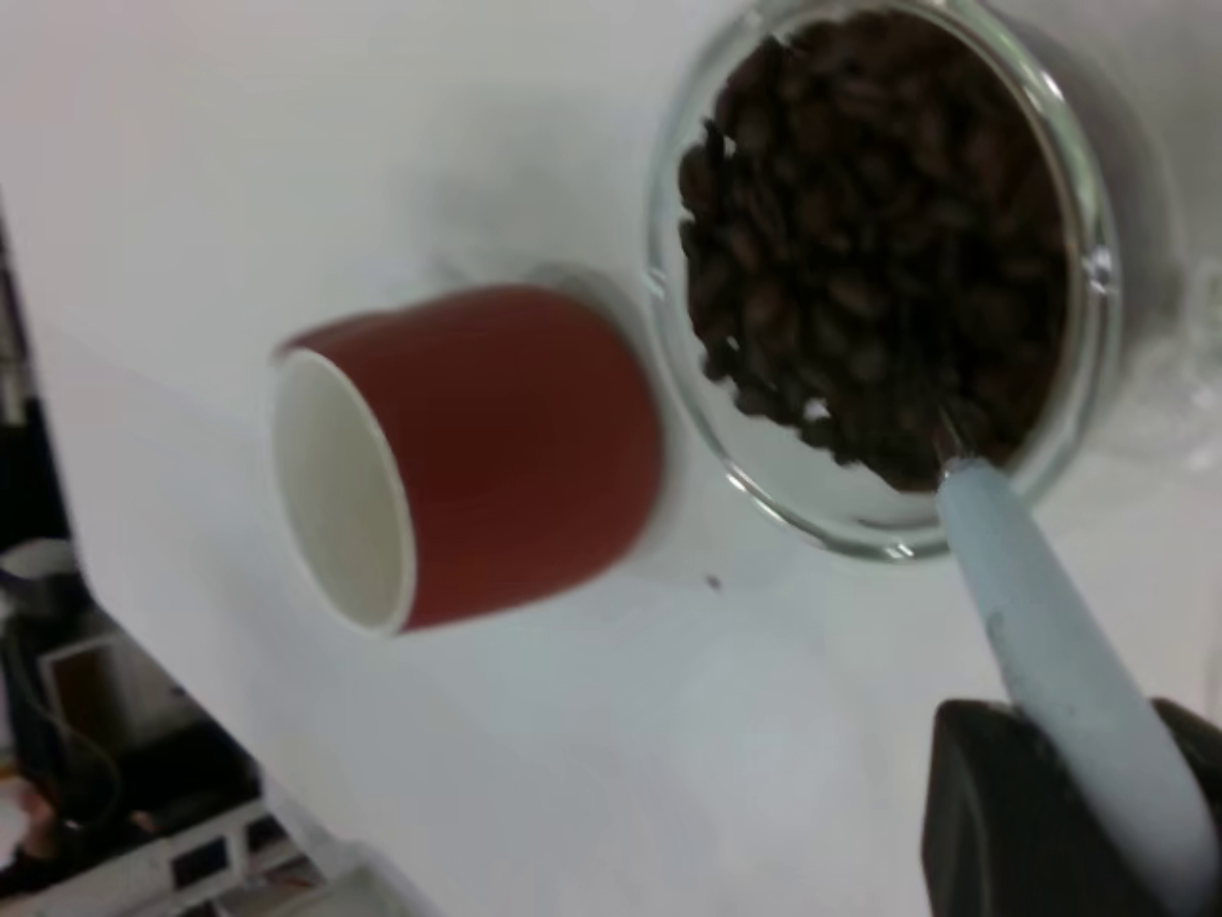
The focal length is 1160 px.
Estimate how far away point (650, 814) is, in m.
0.397
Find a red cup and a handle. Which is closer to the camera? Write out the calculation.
Red cup: at (468, 438), depth: about 29.2 cm
Handle: at (1066, 679), depth: about 11.2 cm
Compare the depths: 11.2 < 29.2
Closer to the camera: handle
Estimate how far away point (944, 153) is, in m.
0.177
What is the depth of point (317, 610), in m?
0.572
